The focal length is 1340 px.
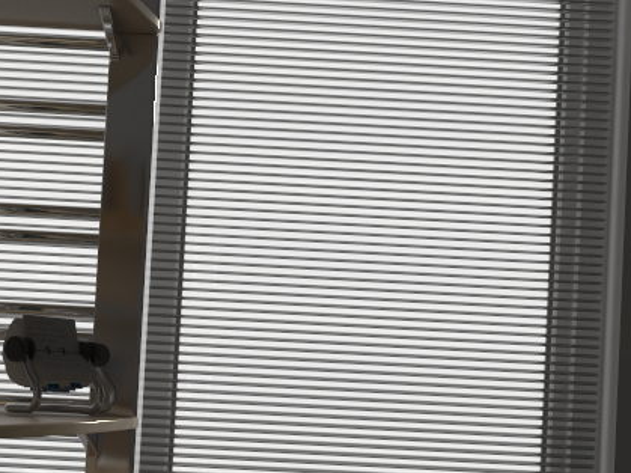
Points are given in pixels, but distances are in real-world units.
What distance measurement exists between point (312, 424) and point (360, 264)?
1.29ft

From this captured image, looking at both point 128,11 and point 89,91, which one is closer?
point 128,11

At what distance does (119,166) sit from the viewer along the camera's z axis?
199 centimetres

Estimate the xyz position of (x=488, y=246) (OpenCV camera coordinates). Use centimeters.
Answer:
(39, 2, 304)

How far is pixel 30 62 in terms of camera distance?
9.74ft

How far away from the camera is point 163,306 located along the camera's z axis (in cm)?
289

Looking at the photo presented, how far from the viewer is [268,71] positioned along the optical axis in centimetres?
308

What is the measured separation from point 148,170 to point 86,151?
109cm

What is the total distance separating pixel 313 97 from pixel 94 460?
1.26 metres

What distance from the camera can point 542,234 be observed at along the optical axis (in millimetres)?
2929

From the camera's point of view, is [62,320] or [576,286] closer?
[62,320]

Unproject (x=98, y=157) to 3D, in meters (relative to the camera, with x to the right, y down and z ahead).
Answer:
(-0.47, -0.17, 2.92)

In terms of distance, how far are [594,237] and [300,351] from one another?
689 mm

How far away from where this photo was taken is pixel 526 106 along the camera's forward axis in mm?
2959

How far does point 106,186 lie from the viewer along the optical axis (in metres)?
1.99

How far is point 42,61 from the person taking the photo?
9.66ft

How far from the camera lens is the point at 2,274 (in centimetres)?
301

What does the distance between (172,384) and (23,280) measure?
40cm

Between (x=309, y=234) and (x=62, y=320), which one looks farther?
(x=309, y=234)

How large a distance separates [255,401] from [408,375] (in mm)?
338

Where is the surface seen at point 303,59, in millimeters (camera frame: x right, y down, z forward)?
(-27, -389, 2983)
